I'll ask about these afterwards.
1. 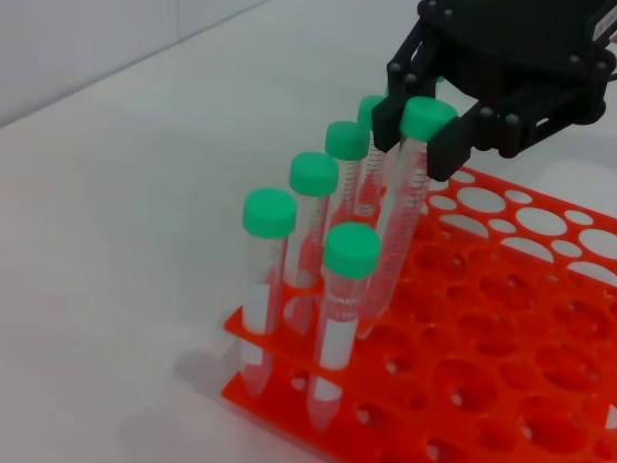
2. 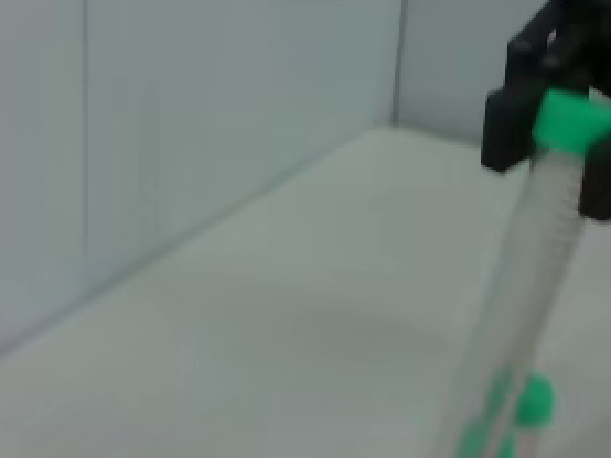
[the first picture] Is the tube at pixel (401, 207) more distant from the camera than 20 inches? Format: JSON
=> {"answer": false}
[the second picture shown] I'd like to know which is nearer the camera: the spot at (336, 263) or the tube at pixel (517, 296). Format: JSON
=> {"answer": "tube at pixel (517, 296)"}
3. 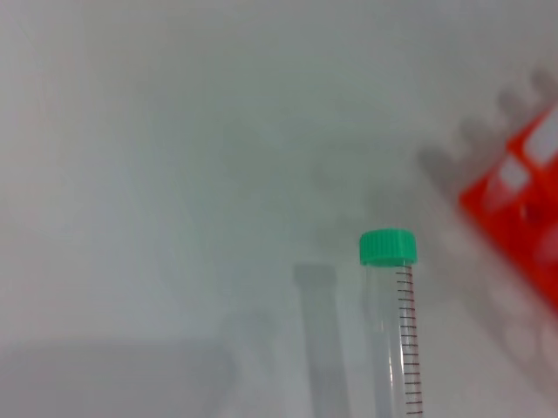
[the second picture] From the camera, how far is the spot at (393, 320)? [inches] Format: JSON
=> {"answer_in": 29.4}
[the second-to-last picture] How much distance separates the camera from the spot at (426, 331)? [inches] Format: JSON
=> {"answer_in": 28.9}
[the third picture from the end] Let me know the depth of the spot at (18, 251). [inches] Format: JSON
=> {"answer_in": 15.5}
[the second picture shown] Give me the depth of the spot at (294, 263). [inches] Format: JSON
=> {"answer_in": 31.5}
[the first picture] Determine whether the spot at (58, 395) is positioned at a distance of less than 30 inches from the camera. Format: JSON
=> {"answer": true}
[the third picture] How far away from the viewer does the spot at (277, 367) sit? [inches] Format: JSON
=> {"answer_in": 9.2}
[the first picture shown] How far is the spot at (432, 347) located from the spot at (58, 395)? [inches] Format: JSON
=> {"answer_in": 6.9}
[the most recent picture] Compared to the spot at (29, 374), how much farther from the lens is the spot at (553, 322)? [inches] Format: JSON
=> {"answer_in": 2.3}
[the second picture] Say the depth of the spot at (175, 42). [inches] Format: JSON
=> {"answer_in": 29.6}
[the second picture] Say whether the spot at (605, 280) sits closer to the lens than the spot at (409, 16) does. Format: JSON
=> {"answer": true}
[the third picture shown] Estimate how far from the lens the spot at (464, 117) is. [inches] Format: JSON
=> {"answer_in": 12.9}
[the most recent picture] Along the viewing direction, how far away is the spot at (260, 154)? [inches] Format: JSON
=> {"answer_in": 11.3}
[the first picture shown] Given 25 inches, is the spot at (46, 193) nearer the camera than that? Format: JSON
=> {"answer": true}
